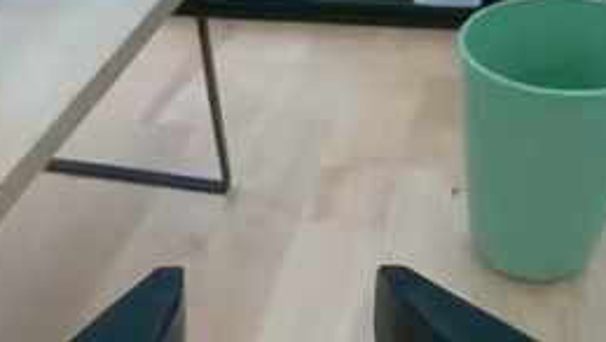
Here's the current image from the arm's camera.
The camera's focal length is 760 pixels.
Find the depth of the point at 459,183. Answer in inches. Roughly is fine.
about 18 in

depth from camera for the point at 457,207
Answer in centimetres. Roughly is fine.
about 44 cm

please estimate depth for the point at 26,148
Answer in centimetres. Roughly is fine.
about 26 cm

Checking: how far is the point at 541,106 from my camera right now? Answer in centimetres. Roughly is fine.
about 31 cm

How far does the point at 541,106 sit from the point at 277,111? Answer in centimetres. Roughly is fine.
about 24 cm

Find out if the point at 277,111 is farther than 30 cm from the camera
yep

